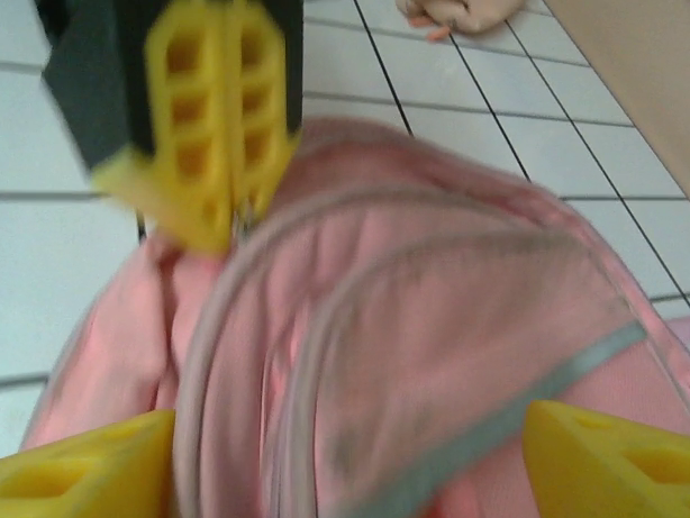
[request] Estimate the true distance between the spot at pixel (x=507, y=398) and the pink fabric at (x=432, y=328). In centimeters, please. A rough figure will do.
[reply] ~5 centimeters
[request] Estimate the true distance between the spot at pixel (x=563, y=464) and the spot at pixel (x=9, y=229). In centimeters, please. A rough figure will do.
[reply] ~25 centimeters
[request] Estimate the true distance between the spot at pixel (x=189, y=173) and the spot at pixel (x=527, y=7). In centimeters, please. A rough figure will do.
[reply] ~61 centimeters
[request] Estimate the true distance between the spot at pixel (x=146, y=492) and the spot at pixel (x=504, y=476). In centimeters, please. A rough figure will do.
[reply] ~14 centimeters
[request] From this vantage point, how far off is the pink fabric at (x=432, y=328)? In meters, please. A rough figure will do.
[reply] ~0.17 meters
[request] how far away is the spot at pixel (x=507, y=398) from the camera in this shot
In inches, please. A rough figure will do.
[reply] ~7 inches
